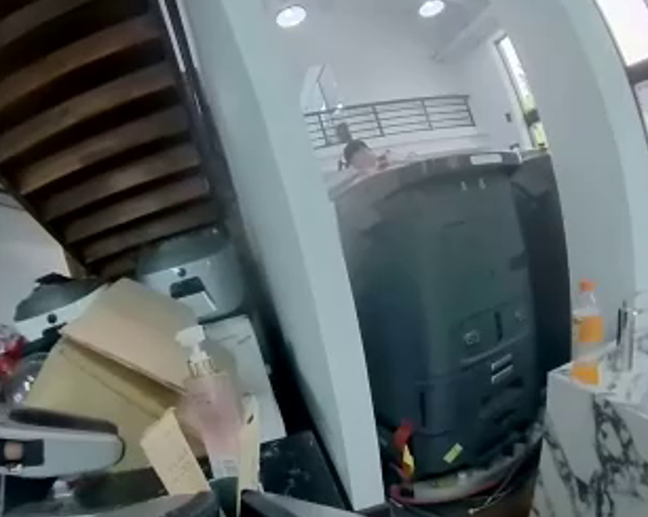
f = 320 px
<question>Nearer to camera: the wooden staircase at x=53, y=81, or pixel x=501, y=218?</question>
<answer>Pixel x=501, y=218.</answer>
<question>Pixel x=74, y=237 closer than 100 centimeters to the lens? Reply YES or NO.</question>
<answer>NO.</answer>
